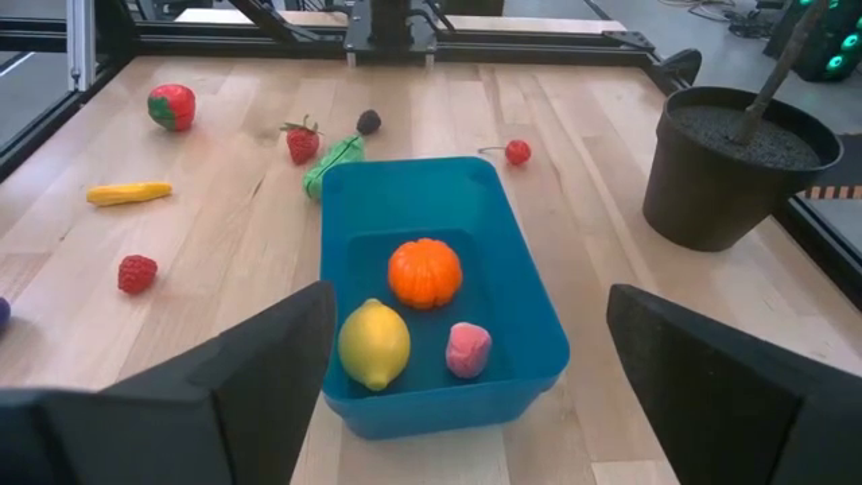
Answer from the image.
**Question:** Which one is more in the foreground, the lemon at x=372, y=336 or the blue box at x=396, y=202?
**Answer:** The lemon

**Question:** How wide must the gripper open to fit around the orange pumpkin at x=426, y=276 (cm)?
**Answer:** Approximately 4.9 cm

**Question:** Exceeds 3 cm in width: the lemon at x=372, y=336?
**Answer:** Yep

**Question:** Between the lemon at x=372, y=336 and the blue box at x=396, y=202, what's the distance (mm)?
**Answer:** Approximately 134 mm

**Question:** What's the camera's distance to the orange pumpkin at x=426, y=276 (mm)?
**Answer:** Approximately 297 mm

